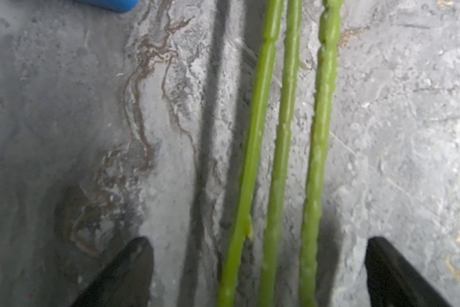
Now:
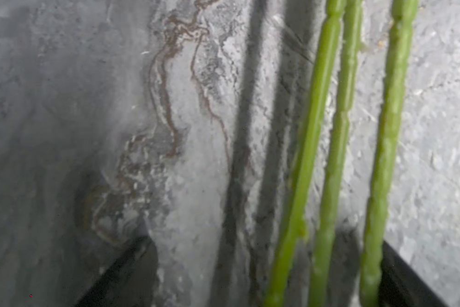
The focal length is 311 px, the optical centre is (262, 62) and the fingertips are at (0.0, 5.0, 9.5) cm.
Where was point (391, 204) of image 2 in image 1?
[344, 207]
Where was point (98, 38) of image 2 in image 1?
[76, 62]
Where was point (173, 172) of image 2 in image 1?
[146, 184]
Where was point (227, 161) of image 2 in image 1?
[196, 172]
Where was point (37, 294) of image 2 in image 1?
[19, 304]
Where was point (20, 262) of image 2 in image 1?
[2, 275]
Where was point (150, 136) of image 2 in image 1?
[125, 151]
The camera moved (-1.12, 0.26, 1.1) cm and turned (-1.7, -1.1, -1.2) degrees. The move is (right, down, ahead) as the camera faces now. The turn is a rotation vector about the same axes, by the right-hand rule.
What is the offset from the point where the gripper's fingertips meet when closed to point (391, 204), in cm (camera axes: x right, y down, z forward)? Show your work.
Same point in image 1: (344, 207)
Lens distortion: small
Corrected for the turn = (344, 207) rotated by (1.7, 1.1, 1.2) degrees = (346, 198)
Shift in x = 346 − 391 = -45 px
Pixels from centre = 346 − 262 = 84 px
Depth = (focal length × move right − pixels from centre × move ahead) / shift = (311 × (-1.12) − 84 × 1.1) / (-45) = (-348.32 − 92.4) / (-45) = -440.72 / (-45) = 9.8 cm
Right of the camera ≈ 4.1 cm
Down from the camera ≈ 4.2 cm
Offset = (right, down, depth) − fingertips = (4.1, 4.2, 9.8) − (0.0, 5.0, 9.5) = (4.1, -0.8, 0.3) cm
Between the fingers? maybe
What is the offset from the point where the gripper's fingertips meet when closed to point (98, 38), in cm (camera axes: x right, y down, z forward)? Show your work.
Same point in image 1: (76, 62)
Lens distortion: small
Corrected for the turn = (76, 62) rotated by (1.7, 1.1, 1.2) degrees = (84, 49)
Shift in x = 84 − 98 = -14 px
Pixels from centre = 84 − 262 = -178 px
Depth = (focal length × move right − pixels from centre × move ahead) / shift = (311 × (-1.12) − (-178) × 1.1) / (-14) = (-348.32 − (-195.8)) / (-14) = -152.52 / (-14) = 10.9 cm
Right of the camera = (x − centre x) × depth / focal length = (98 − 262) × 10.9 / 311 = -5.7 cm
Down from the camera = (y − centre y) × depth / focal length = (38 − 62) × 10.9 / 311 = -0.8 cm
Offset = (right, down, depth) − fingertips = (-5.7, -0.8, 10.9) − (0.0, 5.0, 9.5) = (-5.7, -5.8, 1.4) cm
Between the fingers? no
